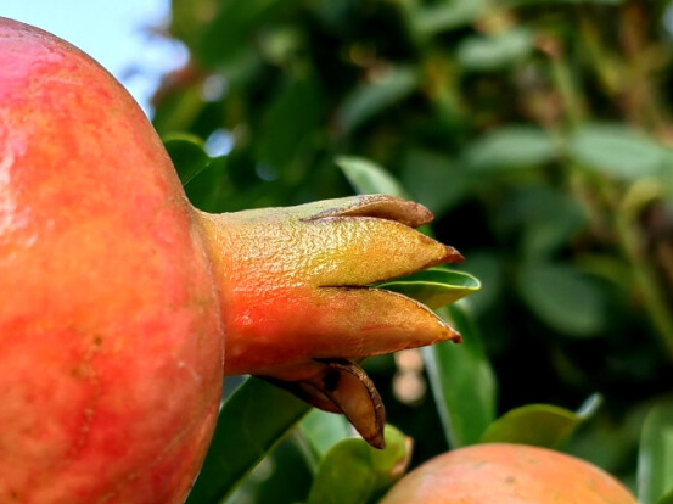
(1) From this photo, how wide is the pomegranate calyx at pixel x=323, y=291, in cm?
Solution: 2.6 cm
